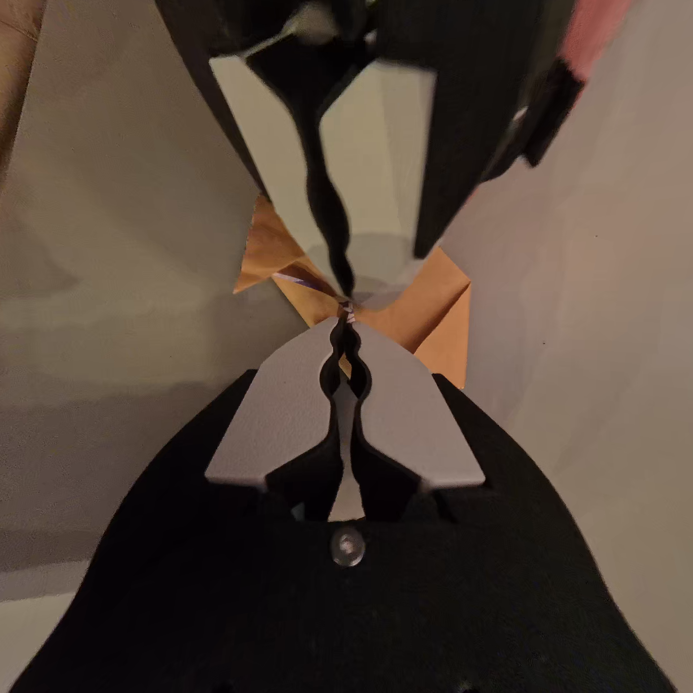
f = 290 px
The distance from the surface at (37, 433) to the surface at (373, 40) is 9 inches.
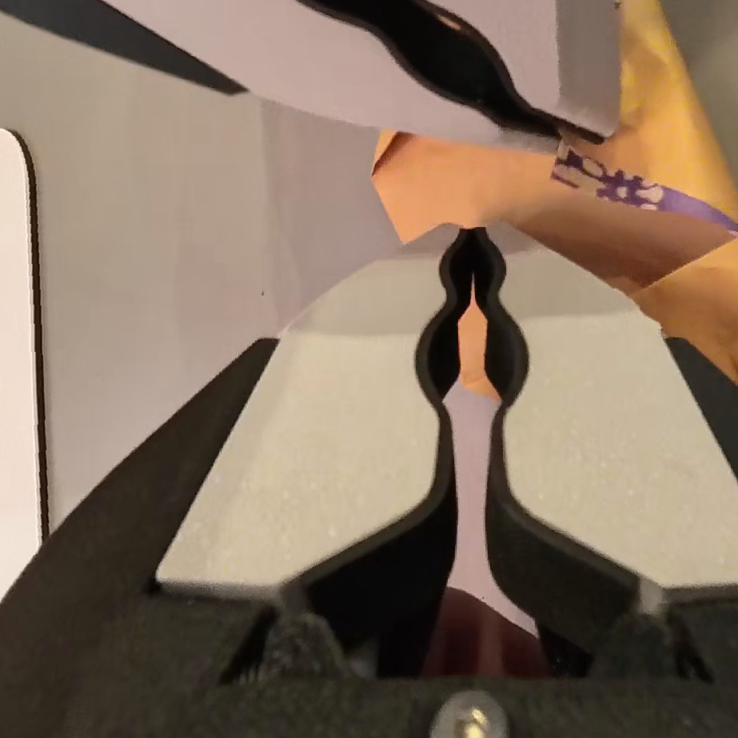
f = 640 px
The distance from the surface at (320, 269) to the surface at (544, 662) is 4 inches.
